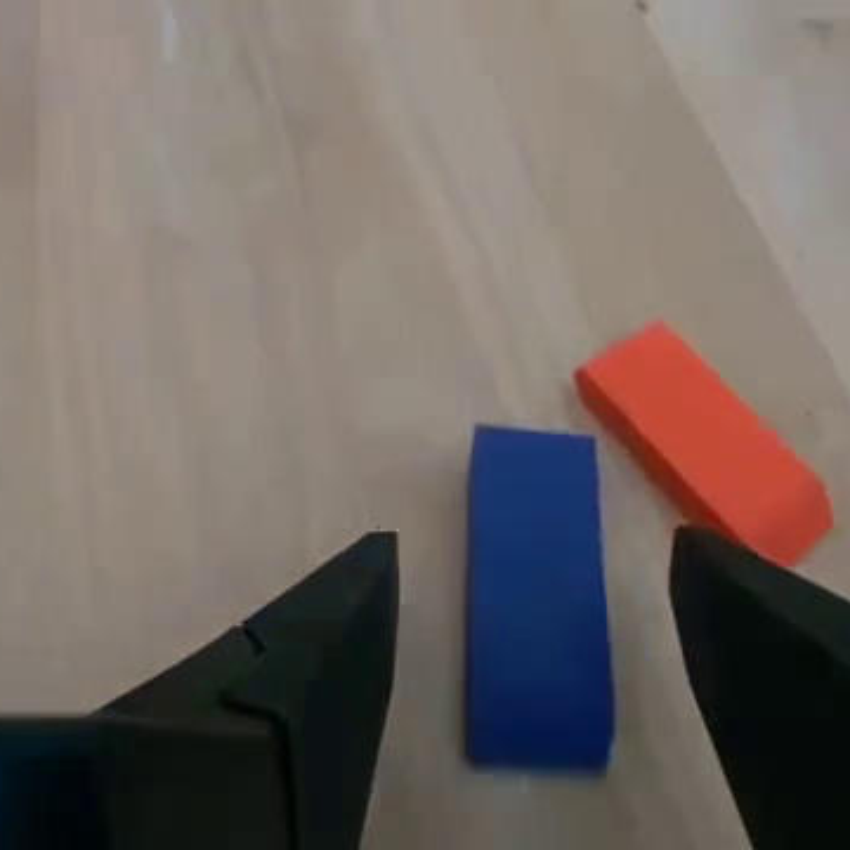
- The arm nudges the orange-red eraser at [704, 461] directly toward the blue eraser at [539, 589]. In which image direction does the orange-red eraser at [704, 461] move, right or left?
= left
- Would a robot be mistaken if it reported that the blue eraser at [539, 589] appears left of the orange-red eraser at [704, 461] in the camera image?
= no
